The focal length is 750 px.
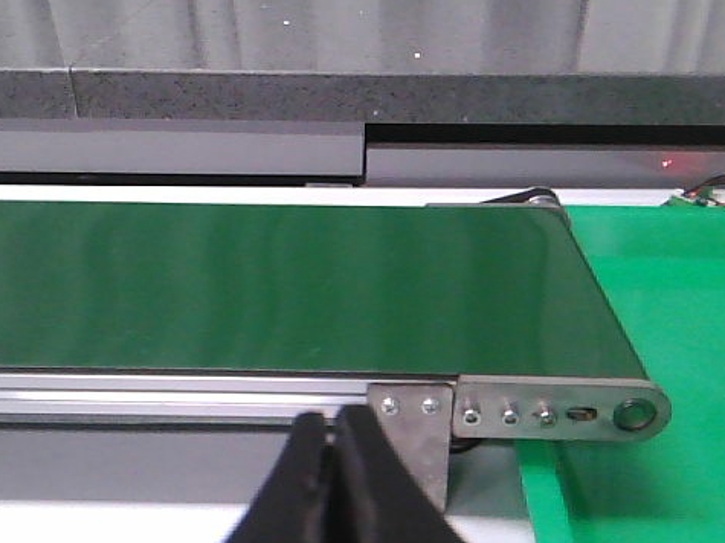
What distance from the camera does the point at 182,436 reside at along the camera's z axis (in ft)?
1.176

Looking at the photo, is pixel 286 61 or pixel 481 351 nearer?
pixel 481 351

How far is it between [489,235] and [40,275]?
8.74 inches

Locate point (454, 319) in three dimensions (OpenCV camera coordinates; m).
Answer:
(0.039, 0.021, 0.325)

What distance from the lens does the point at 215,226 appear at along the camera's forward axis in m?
0.394

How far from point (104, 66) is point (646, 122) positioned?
1.337ft

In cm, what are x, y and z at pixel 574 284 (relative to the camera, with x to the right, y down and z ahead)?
(9.8, 0.6, 35.3)

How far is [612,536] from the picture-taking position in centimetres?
31.1

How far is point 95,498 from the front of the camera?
1.062ft

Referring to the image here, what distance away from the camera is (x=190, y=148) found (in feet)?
1.937

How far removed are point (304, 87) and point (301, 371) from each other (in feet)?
1.041

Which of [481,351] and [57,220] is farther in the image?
[57,220]

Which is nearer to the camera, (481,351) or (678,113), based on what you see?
(481,351)

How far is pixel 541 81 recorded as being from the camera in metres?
0.559

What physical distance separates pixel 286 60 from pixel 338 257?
266 mm

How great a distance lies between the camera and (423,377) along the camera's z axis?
0.958 feet

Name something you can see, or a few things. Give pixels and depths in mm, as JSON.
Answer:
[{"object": "green tray", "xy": [699, 417], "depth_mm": 376}]

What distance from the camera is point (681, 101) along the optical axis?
1.870 ft
